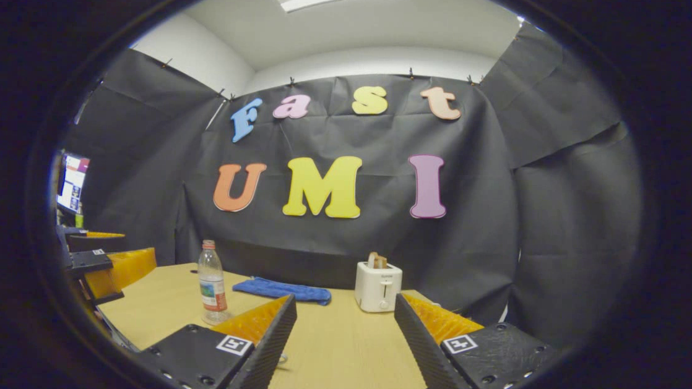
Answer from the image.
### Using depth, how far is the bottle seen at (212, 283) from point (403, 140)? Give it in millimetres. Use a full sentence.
Between the bottle seen at (212, 283) and point (403, 140), the distance is 961 millimetres.

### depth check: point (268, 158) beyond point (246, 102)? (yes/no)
no

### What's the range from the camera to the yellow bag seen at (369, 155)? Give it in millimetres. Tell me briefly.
I can't find the yellow bag in this picture.

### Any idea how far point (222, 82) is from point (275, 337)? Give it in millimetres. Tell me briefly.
Between point (222, 82) and point (275, 337), the distance is 2240 millimetres.

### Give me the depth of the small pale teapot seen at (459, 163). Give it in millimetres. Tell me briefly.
I don't see a small pale teapot.

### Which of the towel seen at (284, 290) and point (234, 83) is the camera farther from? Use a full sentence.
Of the towel seen at (284, 290) and point (234, 83), the more remote from the camera is point (234, 83).

